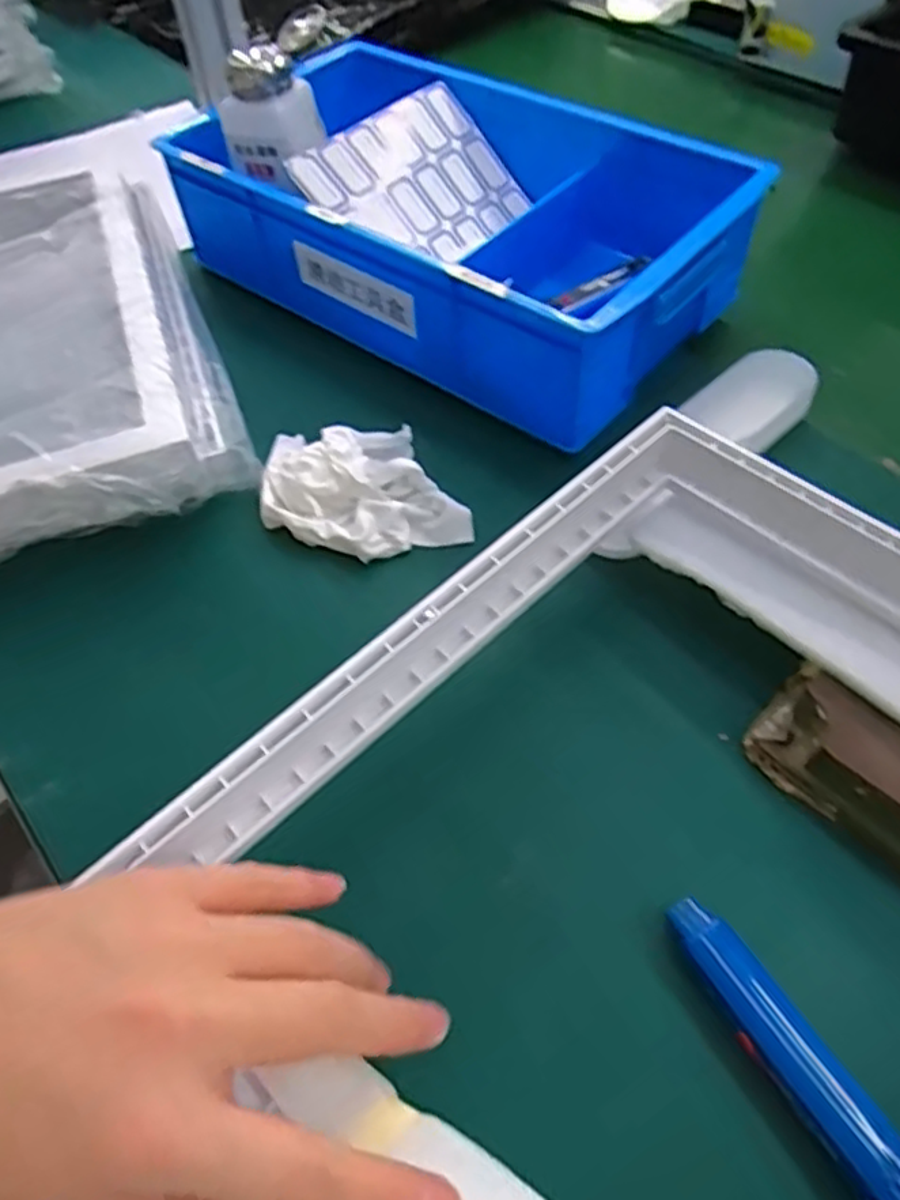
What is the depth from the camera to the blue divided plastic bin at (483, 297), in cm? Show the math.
Edges: (155, 141), (718, 317)
True size across the line of sight ≈ 39.0 cm
Size in the image = √((718 − 155)² + (317 − 141)²) = 590 px
Focal length ≈ 800 px
Distance = focal length × true size / size in the image = 800 × 39.0 / 590 = 52.9 cm
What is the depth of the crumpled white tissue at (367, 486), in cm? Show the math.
Edges: (260, 511), (471, 511)
True size across the line of sight ≈ 11.4 cm
Size in the image = 471 − 260 = 211 px
Distance = focal length × true size / size in the image = 800 × 11.4 / 211 = 43.2 cm
